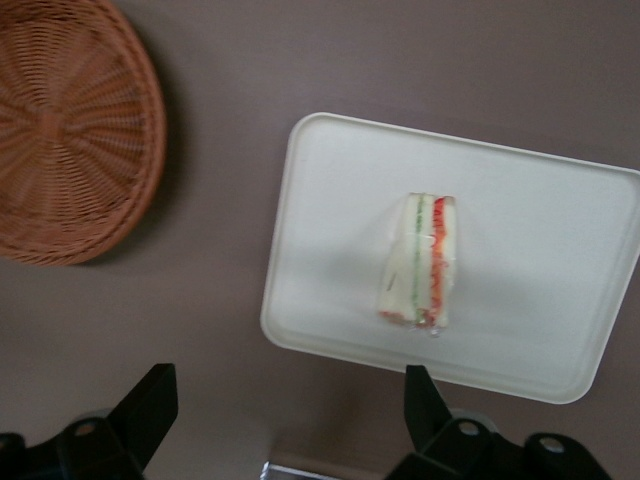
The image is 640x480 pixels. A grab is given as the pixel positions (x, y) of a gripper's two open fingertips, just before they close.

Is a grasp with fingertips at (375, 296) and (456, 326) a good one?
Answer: Yes

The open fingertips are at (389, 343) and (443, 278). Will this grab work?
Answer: No

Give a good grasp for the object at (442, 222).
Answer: [[379, 292], [456, 319]]

